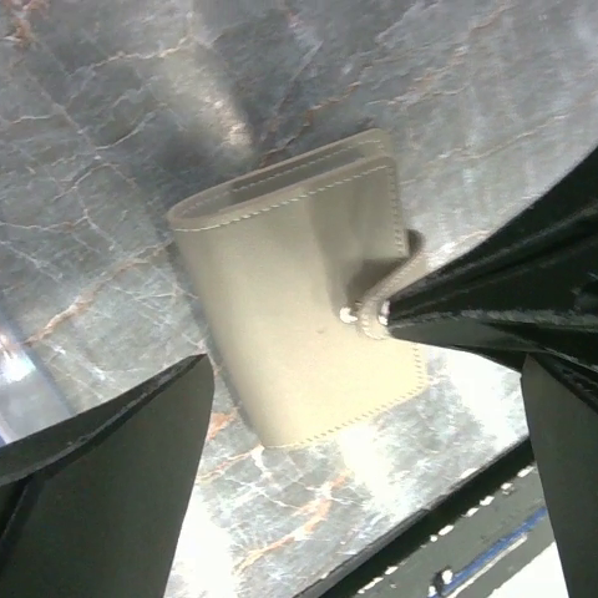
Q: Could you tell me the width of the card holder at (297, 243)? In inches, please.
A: 3.1 in
